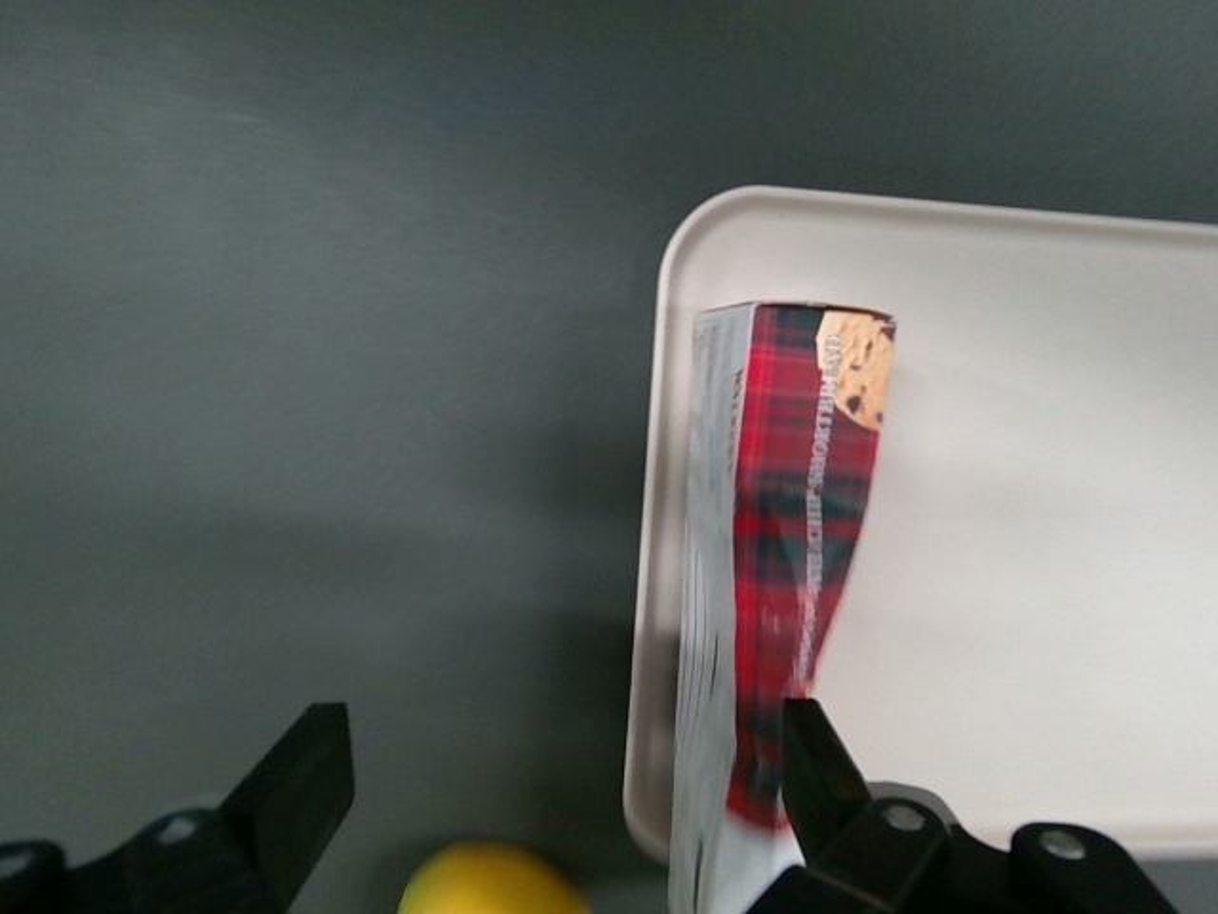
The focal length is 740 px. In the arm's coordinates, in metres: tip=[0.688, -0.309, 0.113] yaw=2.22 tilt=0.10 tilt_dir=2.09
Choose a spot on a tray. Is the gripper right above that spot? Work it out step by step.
Tray: pixel (1021, 657)
Spot straight below the gripper: (549, 569)
Offset right in the image ≈ 0.179 m
Offset up in the image ≈ -0.043 m
Image right, in the arm's axes = (cos(yaw), sin(yaw)) = (cos(2.22), sin(2.22)) = (-0.605, 0.797)
Image up, in the arm's axes = (-sin(yaw), cos(yaw)) = (-0.797, -0.605)
Move = offset right × image right + offset up × image up = 0.179 × (-0.605, 0.797) + (-0.043) × (-0.797, -0.605) = (-0.074, 0.169) m
New position = tip + move = (0.688, -0.309) + (-0.074, 0.169) = (0.614, -0.140) m
Distance to move = √((-0.074)² + 0.169²) = 0.184 m
Lined up (within 0.02 m)? 0.184 ≥ 0.02, so no
